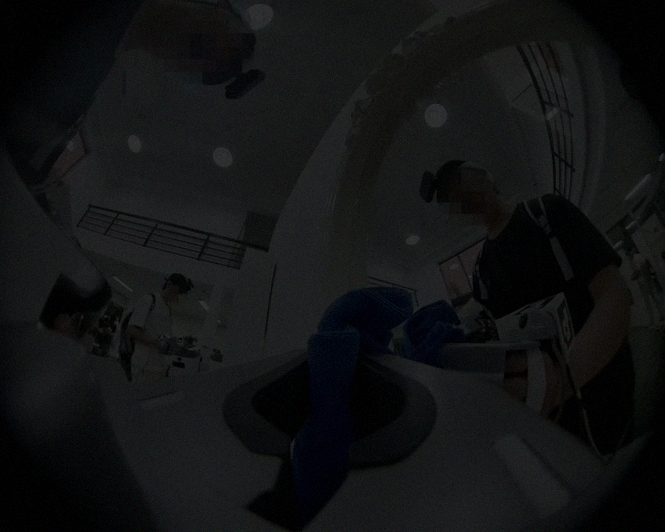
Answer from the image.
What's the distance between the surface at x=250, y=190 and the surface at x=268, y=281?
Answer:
153.2 inches
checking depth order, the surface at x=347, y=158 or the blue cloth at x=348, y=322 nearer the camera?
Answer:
The blue cloth at x=348, y=322
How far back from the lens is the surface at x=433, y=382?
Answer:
2.1 inches
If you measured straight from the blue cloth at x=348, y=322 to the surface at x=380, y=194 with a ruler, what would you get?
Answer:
189.8 inches
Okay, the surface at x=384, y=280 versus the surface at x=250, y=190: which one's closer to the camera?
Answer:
The surface at x=250, y=190
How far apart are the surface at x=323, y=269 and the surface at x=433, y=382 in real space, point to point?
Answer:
6.6 inches
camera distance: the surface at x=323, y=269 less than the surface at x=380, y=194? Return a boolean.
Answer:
True
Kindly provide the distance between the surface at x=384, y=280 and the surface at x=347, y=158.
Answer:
217.3 inches
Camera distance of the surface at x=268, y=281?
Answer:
44.1 inches
